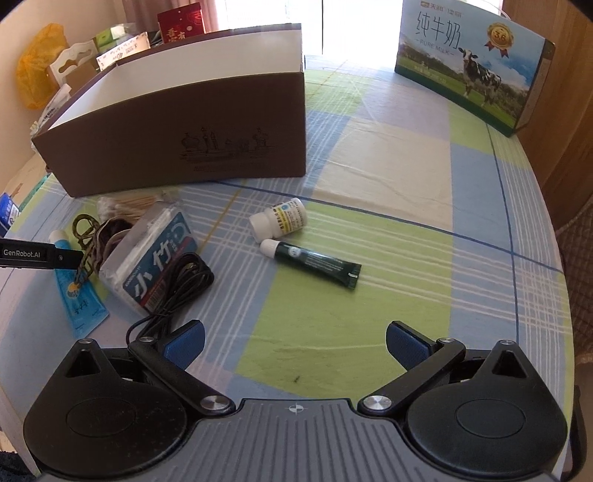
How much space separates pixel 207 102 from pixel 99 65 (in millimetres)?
1091

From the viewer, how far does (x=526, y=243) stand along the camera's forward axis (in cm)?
23.1

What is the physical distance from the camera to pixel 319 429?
1.94 inches

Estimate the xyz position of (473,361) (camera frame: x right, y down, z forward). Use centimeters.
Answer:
(6.1, 3.6, 7.6)

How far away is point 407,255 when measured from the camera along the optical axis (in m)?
0.233

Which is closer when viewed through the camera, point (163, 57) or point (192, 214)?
point (192, 214)

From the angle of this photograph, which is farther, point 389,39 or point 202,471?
point 389,39

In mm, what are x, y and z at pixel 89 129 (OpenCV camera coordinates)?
(-220, -136, 211)

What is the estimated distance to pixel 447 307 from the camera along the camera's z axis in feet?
0.668

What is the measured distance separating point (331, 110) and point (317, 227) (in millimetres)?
222

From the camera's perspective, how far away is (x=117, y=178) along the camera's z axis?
10.98 inches

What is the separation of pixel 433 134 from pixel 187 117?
12.62 inches

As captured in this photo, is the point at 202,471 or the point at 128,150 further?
the point at 128,150

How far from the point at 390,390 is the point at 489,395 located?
0.027m

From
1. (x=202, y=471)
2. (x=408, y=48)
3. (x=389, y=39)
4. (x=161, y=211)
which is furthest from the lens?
(x=389, y=39)

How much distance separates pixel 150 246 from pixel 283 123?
0.155 metres

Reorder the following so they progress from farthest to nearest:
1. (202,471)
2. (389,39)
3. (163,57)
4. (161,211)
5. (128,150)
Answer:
(389,39) > (163,57) > (128,150) > (161,211) > (202,471)

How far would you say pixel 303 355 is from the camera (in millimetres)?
191

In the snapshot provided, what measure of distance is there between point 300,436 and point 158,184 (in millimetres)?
320

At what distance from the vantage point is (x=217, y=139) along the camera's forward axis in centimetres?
24.3

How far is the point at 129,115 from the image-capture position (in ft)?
0.677

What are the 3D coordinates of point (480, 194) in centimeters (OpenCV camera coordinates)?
(21.8, -7.4, 26.9)

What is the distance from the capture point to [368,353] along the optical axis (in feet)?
0.621
